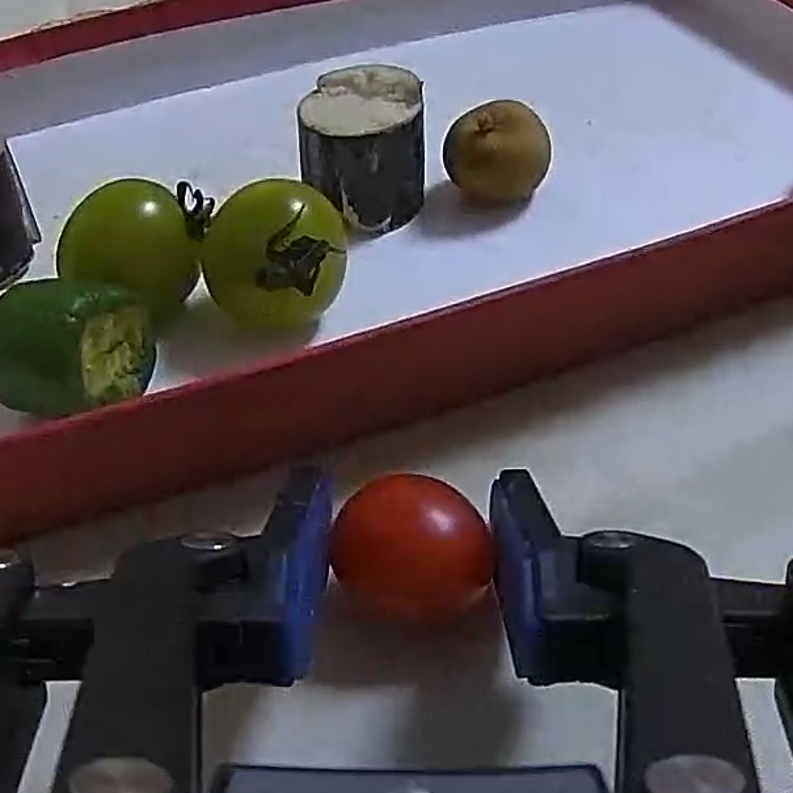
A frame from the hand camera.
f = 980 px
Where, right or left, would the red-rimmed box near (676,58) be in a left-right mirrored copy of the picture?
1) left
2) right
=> 1) left
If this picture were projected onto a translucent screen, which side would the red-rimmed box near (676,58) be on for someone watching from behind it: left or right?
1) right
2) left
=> 2) left
